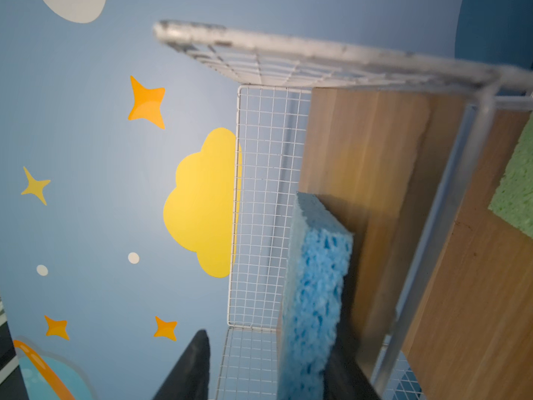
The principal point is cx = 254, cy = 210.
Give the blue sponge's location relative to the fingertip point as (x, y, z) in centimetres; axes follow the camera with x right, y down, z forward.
(1.8, -1.8, -2.2)
